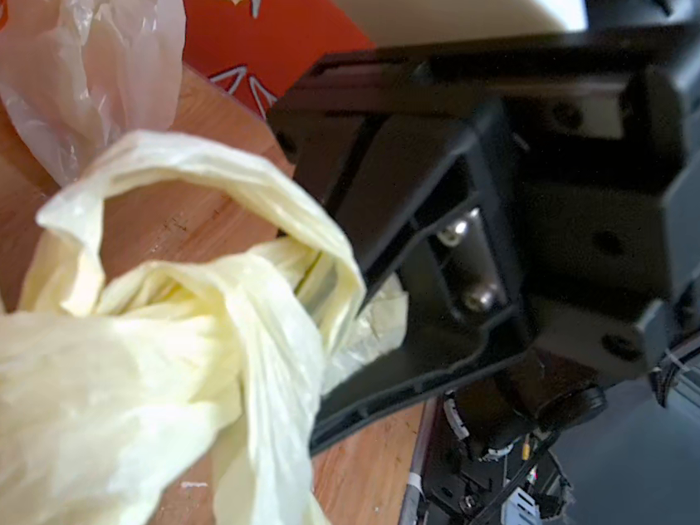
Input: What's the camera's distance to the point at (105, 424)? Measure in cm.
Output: The scene depth at the point at (105, 424) is 8.4 cm.
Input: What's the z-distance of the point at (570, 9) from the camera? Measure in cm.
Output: The estimated depth of the point at (570, 9) from the camera is 12.9 cm.
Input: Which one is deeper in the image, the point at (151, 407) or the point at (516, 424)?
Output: Given the point at (516, 424) and the point at (151, 407), the farther one from the lens is the point at (516, 424).
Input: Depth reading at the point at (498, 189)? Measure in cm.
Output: Looking through the camera, the point at (498, 189) is about 13.9 cm away.
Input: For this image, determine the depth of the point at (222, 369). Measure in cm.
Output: The z-distance from the camera to the point at (222, 369) is 9.8 cm.
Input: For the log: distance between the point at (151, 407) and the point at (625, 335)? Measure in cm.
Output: The Euclidean distance from the point at (151, 407) to the point at (625, 335) measures 10.8 cm.
